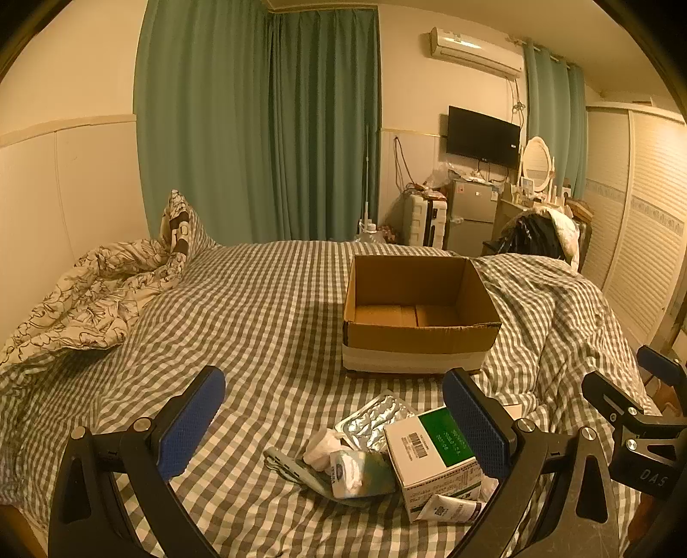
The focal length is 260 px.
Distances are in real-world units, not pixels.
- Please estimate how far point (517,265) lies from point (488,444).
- 78.6 cm
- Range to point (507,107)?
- 155.7 cm
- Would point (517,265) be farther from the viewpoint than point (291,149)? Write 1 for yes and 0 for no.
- 0
